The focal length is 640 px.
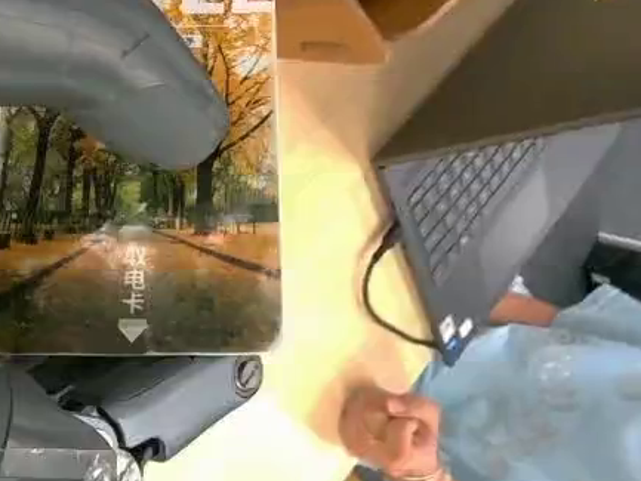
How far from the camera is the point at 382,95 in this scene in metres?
0.462

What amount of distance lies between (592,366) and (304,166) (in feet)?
2.086

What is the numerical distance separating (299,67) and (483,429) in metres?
0.653

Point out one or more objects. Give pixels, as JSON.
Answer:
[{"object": "card", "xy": [139, 176]}]

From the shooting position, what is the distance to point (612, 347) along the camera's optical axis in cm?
91.6

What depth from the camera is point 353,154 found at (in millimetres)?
456

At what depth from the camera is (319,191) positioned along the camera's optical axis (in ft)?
1.439

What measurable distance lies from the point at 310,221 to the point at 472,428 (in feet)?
1.867

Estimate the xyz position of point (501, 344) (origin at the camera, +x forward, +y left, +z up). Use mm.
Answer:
(961, -249, -146)

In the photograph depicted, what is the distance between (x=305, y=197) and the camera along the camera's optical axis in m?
0.431

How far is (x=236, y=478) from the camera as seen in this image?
18.20 inches

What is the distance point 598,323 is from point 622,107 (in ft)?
2.311

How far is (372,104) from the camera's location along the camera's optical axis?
1.493 ft

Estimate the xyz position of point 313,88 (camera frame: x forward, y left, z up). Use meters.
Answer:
(0.408, 0.006, 0.097)

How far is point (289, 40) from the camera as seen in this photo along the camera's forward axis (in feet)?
0.910
